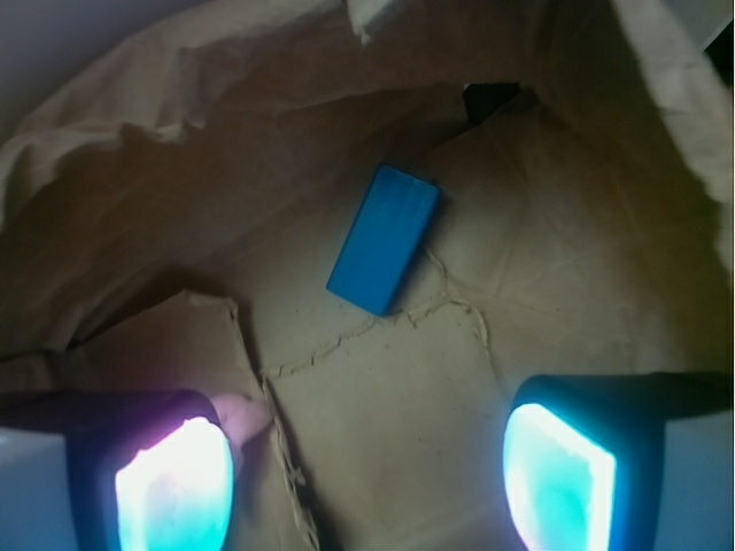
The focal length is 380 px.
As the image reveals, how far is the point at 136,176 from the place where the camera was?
13.5 cm

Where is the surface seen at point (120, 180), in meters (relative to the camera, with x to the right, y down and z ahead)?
(-0.082, -0.036, 0.132)

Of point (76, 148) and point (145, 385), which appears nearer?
point (76, 148)

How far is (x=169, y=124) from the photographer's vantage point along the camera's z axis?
0.293 feet

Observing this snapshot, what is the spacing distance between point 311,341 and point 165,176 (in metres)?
0.099

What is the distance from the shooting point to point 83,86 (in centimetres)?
8.7

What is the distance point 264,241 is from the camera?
19.8cm

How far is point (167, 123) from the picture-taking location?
8.9 cm

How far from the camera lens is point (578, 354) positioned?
0.552ft

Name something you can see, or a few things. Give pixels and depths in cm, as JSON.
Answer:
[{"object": "bag", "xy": [551, 230], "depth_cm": 18.1}, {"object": "blue block", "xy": [385, 240], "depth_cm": 17.8}]

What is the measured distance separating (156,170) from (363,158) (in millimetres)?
100

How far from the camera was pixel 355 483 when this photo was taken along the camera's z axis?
6.85 inches

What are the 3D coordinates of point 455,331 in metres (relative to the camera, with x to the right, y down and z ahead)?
(0.051, 0.024, 0.181)

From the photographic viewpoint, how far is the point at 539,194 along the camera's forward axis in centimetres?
18.3

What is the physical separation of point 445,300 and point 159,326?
0.145 metres

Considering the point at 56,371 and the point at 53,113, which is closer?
the point at 53,113

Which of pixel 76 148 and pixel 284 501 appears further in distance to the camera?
pixel 284 501

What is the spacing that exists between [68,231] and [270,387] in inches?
4.31
